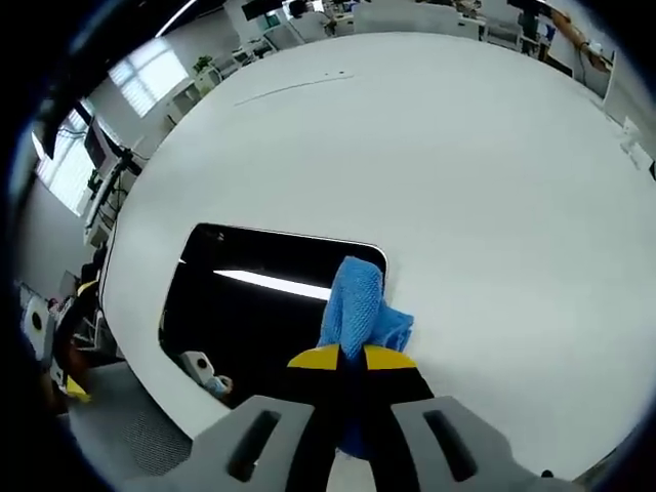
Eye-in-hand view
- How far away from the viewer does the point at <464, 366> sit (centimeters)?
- 10.7 centimetres
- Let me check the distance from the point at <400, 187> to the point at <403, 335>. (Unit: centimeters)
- 12.2 centimetres
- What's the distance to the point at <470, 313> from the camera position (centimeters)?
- 12.1 centimetres
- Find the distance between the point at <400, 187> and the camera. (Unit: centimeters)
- 17.6 centimetres
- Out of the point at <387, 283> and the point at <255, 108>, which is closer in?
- The point at <387, 283>
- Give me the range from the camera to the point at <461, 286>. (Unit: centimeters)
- 13.0 centimetres
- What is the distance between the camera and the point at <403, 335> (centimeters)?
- 11.4 centimetres
